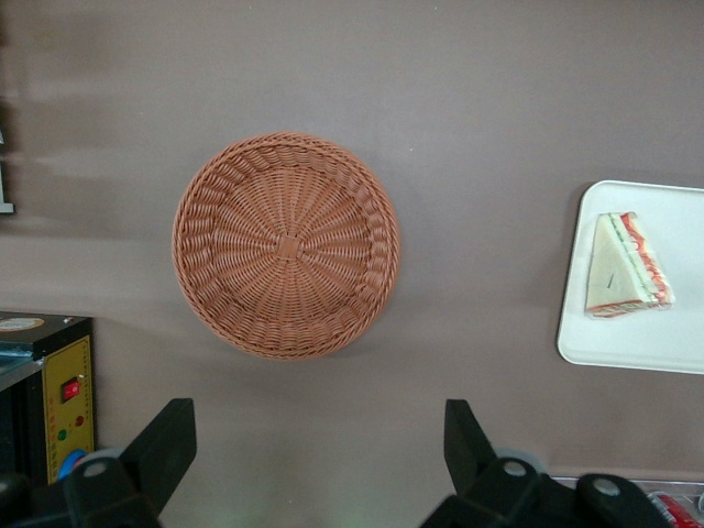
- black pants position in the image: Not found.
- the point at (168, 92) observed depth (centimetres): 57.2
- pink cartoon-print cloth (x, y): Not visible.
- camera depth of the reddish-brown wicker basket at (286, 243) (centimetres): 59.5
